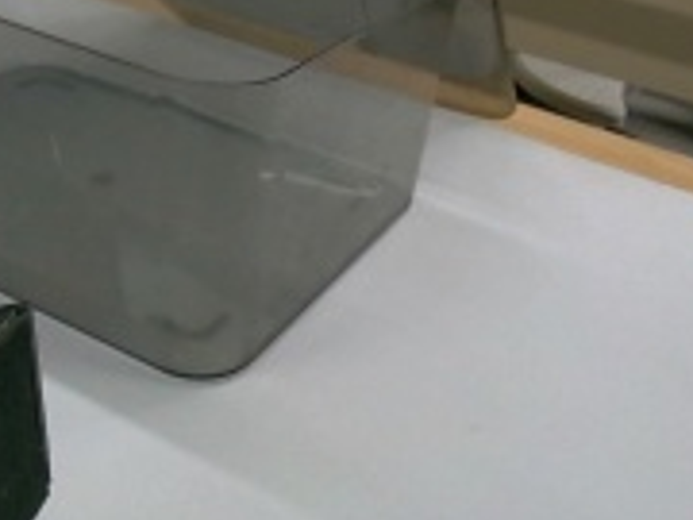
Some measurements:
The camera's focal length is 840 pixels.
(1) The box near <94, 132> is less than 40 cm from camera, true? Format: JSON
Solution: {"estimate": true}
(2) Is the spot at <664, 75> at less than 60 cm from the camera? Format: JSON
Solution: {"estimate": false}
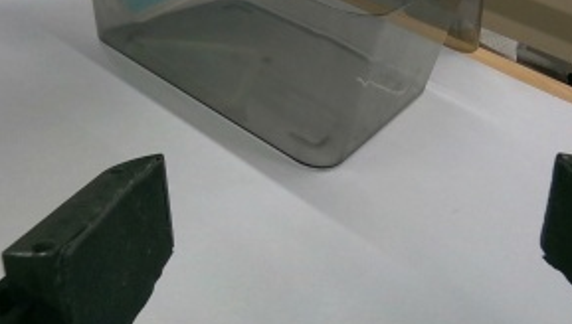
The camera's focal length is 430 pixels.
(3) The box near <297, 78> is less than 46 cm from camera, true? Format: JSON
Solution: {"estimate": true}
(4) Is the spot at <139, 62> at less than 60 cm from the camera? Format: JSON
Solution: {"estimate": true}
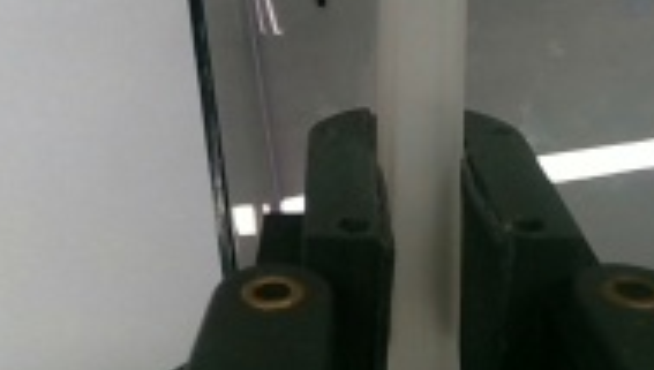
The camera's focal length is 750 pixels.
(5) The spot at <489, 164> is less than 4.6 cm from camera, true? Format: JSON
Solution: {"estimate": false}
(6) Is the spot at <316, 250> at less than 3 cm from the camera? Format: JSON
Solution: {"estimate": false}
